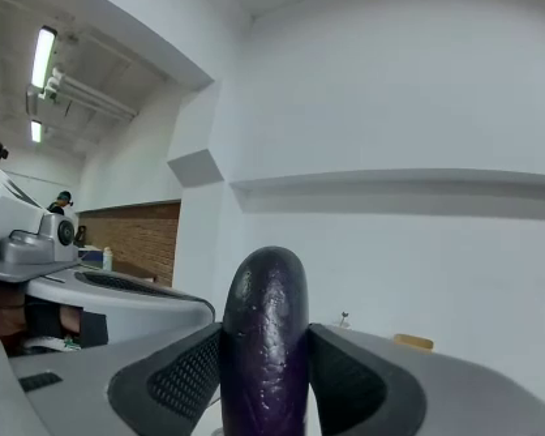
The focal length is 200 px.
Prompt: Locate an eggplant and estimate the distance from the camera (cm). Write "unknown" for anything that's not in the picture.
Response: (x=265, y=379), 7.9cm

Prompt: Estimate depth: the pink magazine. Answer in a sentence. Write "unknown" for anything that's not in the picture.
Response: unknown

